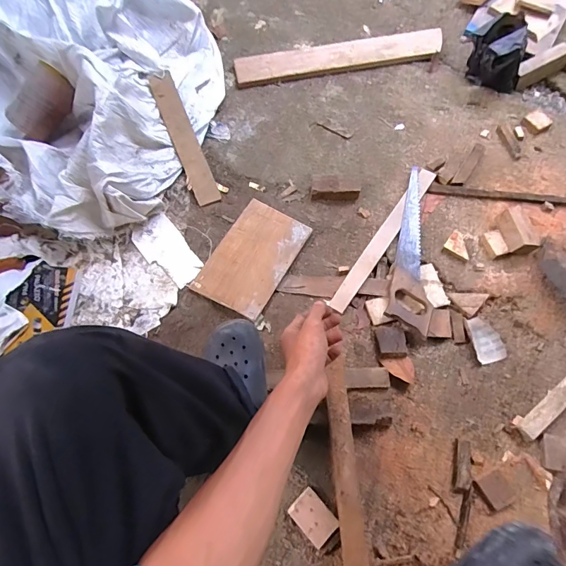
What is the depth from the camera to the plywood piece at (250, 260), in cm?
91.9
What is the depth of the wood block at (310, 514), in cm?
70.0
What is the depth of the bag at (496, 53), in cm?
106.7
